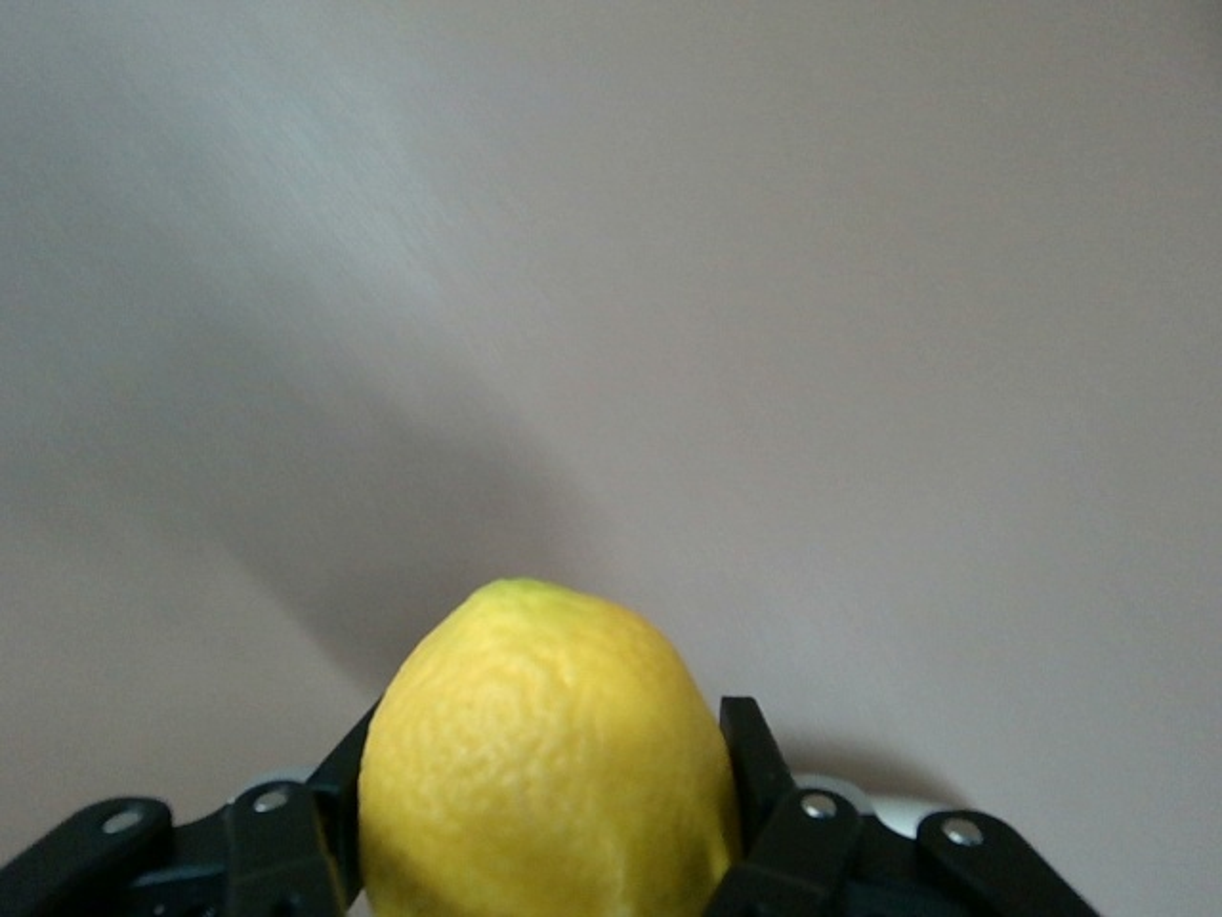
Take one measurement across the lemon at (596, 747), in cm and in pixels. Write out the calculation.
Real size ~ 6.0 cm
Opposite edges: (365, 747), (724, 747)
Size in the image = 724 - 365 = 359 px
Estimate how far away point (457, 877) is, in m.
0.102
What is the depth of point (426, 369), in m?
0.216
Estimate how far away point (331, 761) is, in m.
0.131
